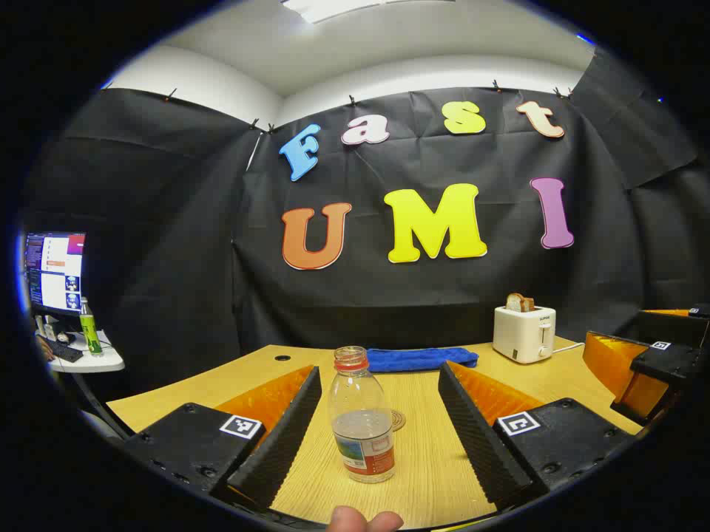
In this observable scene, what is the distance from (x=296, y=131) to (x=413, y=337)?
1.224 metres

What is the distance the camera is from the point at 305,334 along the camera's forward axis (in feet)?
2.655

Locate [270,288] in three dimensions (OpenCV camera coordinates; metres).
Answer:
(-0.325, 0.095, 0.860)

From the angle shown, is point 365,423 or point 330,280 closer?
point 365,423

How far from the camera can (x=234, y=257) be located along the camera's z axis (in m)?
0.926

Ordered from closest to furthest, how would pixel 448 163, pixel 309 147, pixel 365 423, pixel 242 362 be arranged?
pixel 365 423
pixel 242 362
pixel 448 163
pixel 309 147

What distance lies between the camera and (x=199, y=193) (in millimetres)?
819

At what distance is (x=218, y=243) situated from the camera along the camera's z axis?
886 mm

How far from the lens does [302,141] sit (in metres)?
1.006

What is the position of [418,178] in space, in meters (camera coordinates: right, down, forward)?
(0.216, -0.351, 0.754)

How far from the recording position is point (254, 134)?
109.1 cm

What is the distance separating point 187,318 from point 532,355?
1.108 m

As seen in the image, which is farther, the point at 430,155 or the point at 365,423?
the point at 430,155

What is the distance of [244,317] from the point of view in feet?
2.942

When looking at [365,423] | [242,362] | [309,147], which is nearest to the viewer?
[365,423]

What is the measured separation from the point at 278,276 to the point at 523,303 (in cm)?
82.0

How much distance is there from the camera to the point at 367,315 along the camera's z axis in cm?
73.4

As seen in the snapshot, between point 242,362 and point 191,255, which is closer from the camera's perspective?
point 242,362

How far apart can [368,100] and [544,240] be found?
1.114 m

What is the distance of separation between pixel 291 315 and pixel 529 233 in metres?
0.898

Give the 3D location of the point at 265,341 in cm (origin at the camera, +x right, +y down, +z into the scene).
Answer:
(-37.6, 34.6, 87.7)

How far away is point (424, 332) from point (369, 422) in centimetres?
57.9

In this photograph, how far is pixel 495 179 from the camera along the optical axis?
2.199 ft
